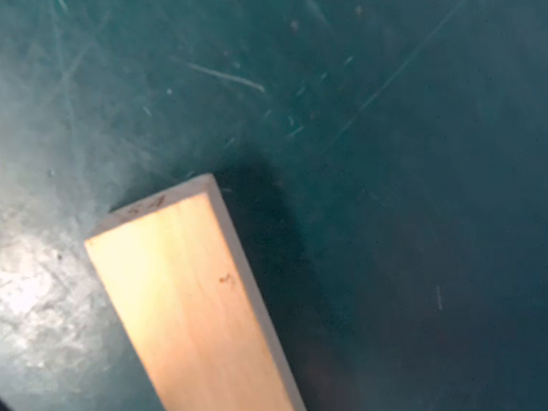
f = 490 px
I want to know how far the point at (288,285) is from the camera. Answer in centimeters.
10.8 cm

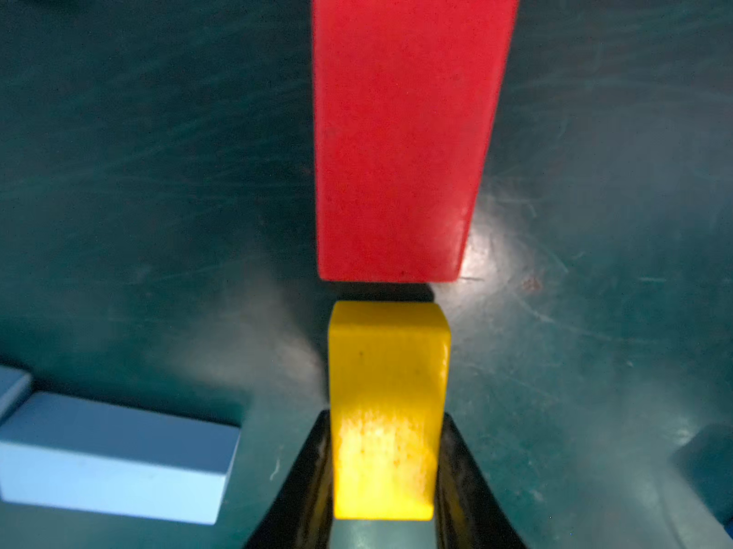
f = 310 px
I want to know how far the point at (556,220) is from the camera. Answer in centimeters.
7.8 cm

